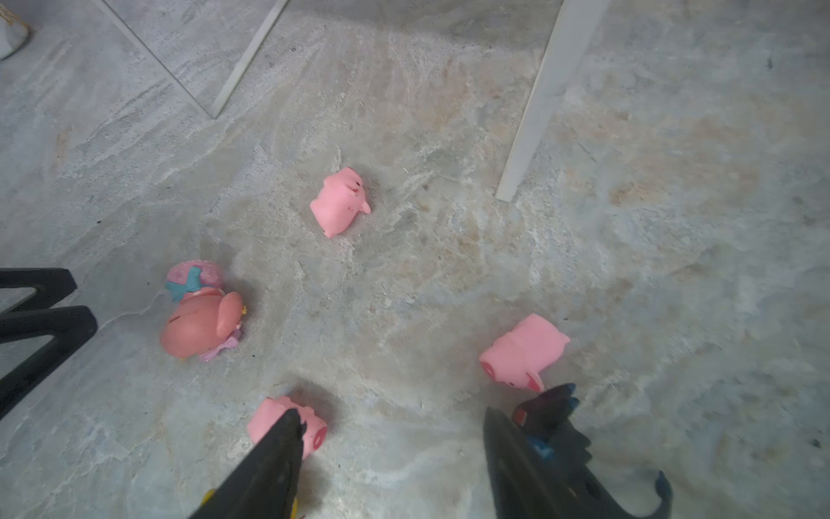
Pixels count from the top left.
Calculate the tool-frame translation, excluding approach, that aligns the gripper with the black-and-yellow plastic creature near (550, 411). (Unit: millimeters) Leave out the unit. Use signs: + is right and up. +74, -38
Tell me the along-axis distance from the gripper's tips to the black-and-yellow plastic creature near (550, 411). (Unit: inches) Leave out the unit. 1.4
